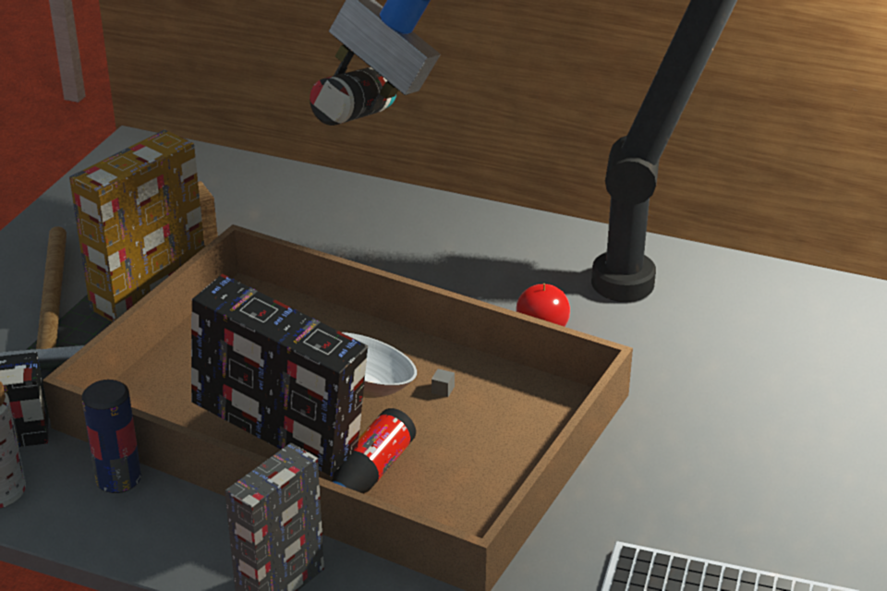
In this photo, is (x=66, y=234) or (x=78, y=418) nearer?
(x=78, y=418)

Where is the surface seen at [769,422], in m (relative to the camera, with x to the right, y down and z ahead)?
(0.404, 0.158, 1.927)

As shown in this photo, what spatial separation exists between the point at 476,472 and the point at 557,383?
0.201 metres

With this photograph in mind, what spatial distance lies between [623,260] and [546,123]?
25.9cm

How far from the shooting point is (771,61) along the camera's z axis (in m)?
2.069

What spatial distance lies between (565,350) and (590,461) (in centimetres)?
16.7

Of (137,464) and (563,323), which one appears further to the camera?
(563,323)

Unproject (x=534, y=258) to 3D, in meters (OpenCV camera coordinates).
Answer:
(0.131, -0.054, 2.228)

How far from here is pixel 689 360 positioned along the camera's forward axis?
6.662ft

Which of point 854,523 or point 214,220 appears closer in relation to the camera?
point 854,523

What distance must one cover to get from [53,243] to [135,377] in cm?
32.2

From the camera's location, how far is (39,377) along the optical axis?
1870mm

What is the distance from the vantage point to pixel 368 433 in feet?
5.995

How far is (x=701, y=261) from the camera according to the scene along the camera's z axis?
7.288 feet

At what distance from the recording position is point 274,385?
5.680ft

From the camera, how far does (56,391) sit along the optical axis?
1.868 m

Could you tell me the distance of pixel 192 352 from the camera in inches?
70.02
